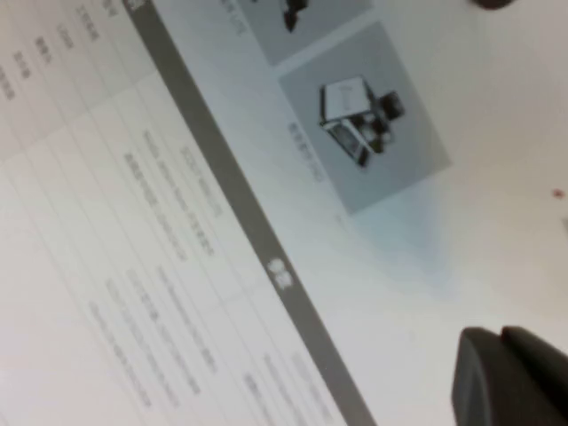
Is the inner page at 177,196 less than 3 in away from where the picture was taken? Nope
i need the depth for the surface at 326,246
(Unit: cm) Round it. About 14 cm
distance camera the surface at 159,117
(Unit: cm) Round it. About 14 cm
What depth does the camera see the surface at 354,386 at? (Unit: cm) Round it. About 14 cm
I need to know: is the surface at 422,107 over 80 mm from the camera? Yep
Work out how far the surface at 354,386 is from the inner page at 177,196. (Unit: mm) About 68 mm
